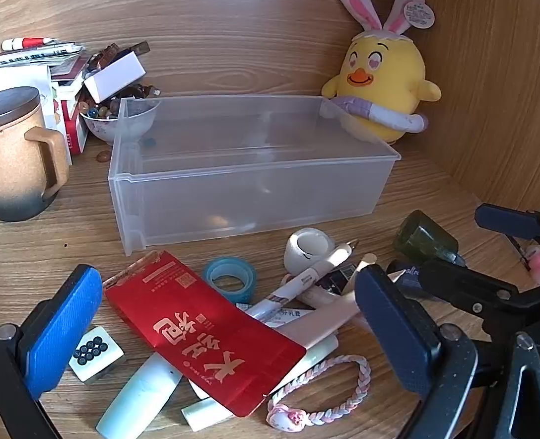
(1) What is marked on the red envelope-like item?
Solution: It has large gold-coloured East Asian characters printed on it.
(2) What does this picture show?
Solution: A robot gripper reaches toward a pile of small items, including a red envelope, a braided band and a roll of blue tape, in front of an empty clear plastic bin, with a mug and a yellow plush toy behind.
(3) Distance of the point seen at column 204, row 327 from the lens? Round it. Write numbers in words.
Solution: Seventeen centimetres.
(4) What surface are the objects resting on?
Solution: They are resting on a wooden surface with visible grain.
